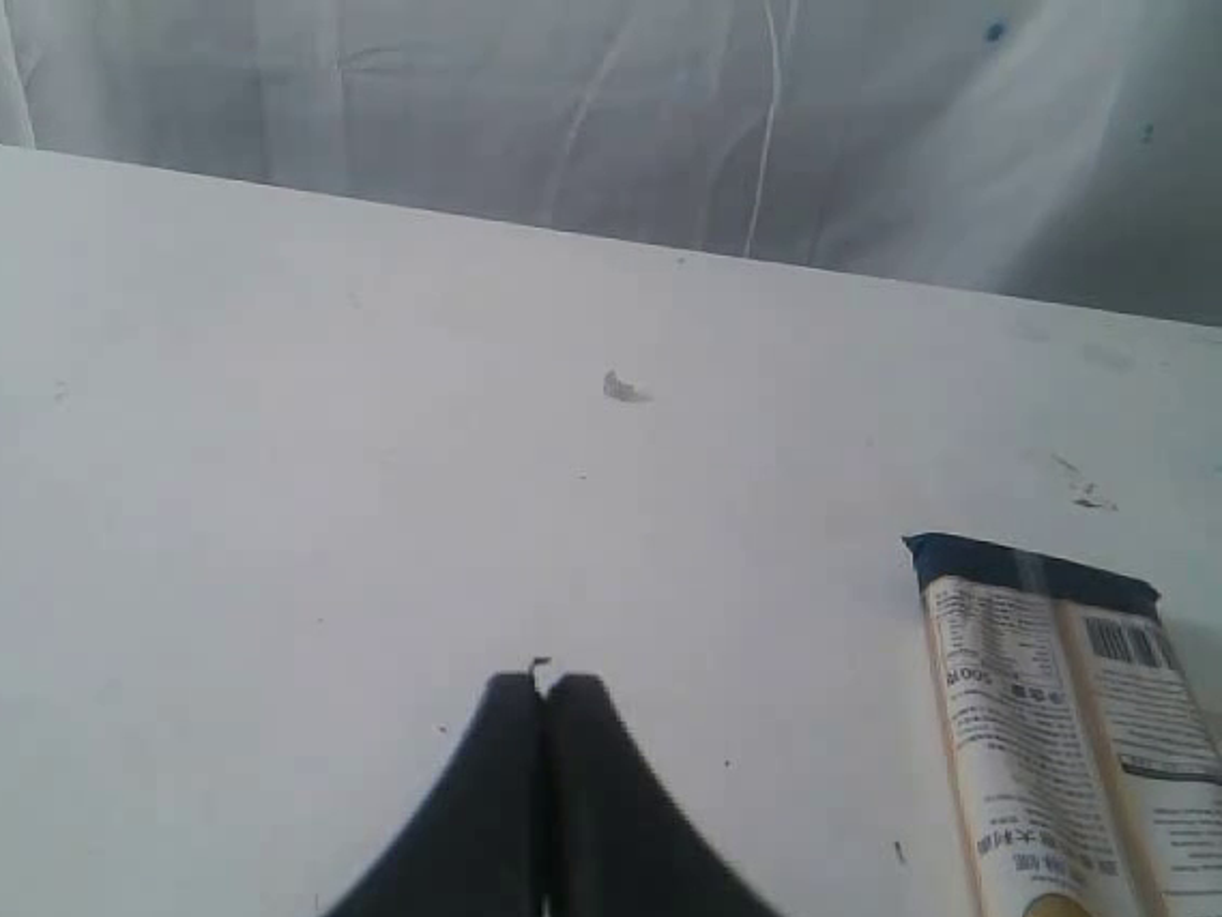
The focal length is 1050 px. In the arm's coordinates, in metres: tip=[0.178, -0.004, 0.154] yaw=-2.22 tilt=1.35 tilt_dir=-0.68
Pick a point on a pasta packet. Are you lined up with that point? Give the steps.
Pasta packet: pixel (1072, 772)
Spot straight below the gripper: below the picture
Offset right in the picture ~ 0.188 m
Offset up in the picture ~ 0.140 m
Picture right, in the arm's axes = (cos(yaw), sin(yaw)) = (cos(-2.22), sin(-2.22)) = (-0.605, -0.797)
Picture up, in the arm's axes = (-sin(yaw), cos(yaw)) = (0.797, -0.605)
Move = offset right * picture right + offset up * picture up = 0.188 * (-0.605, -0.797) + 0.140 * (0.797, -0.605) = (-0.002, -0.235) m
Target = tip + move = (0.178, -0.004) + (-0.002, -0.235) = (0.176, -0.239) m
Length of the move = sqrt((-0.002)**2 + (-0.235)**2) = 0.235 m
Lined up (within 0.02 m)? 0.235 >= 0.02, so no
